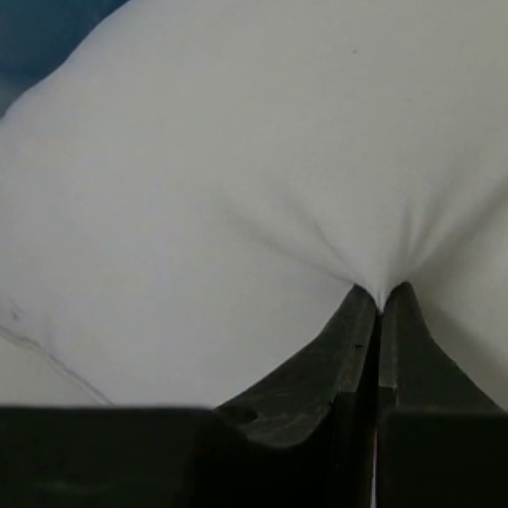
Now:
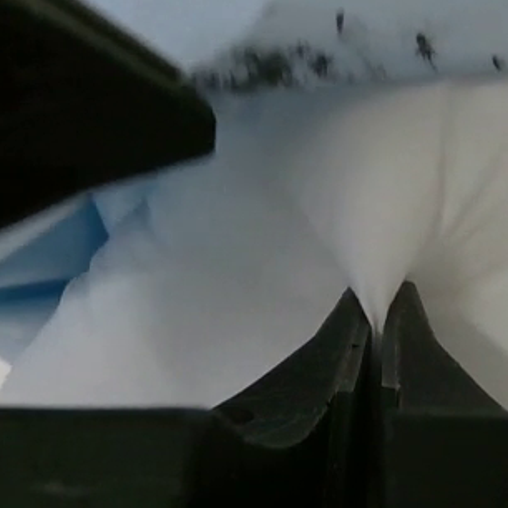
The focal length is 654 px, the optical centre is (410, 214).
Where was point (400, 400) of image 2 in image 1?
on the gripper
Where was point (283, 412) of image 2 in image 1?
on the gripper
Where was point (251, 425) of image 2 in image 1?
on the gripper
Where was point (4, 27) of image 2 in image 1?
moved
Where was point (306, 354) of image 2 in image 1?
on the gripper
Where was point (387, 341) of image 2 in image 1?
on the gripper
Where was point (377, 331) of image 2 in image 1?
on the gripper
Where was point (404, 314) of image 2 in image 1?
on the gripper
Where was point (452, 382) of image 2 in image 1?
on the gripper
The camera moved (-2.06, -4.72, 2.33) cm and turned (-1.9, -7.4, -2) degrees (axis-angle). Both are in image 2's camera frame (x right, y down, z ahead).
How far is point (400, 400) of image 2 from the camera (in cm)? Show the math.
In image 1: it moves with the camera, so can't triangulate
Depth ≈ 8.2 cm
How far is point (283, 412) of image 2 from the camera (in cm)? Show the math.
In image 1: it moves with the camera, so can't triangulate
Depth ≈ 7.8 cm
